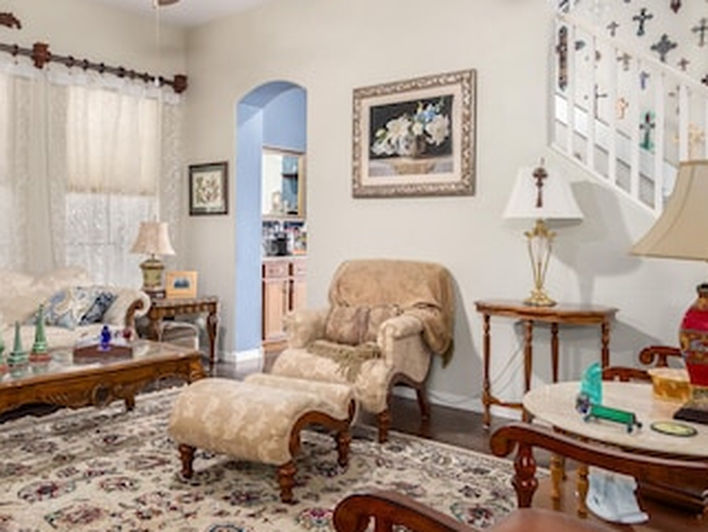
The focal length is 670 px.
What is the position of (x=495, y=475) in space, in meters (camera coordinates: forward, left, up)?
(3.13, -0.63, -0.94)

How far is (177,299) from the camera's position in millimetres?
5419

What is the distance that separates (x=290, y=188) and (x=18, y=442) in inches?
176

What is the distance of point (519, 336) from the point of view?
4185 millimetres

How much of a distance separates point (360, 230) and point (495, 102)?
1.33m

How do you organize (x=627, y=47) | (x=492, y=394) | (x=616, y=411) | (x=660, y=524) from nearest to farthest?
(x=616, y=411) → (x=660, y=524) → (x=627, y=47) → (x=492, y=394)

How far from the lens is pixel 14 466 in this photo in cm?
307

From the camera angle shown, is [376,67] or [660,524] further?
[376,67]

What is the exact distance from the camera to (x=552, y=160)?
4029 millimetres

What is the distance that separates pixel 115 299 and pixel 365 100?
2298 millimetres

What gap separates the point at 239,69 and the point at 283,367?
2955 millimetres

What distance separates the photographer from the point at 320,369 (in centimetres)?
372

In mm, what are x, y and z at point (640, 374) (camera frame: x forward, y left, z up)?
(2513, -1031, -386)

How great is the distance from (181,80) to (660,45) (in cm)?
389

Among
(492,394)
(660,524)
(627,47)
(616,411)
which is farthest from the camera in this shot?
(492,394)

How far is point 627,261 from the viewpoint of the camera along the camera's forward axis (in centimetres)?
378

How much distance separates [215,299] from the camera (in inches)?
221

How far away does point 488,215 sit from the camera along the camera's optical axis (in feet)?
14.2

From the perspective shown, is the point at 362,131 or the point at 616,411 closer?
the point at 616,411

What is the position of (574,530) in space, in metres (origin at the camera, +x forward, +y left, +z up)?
(1.48, -0.46, -0.56)

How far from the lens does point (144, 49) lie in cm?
578

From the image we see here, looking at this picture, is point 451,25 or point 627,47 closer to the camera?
point 627,47

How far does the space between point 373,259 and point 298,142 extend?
2.94 m
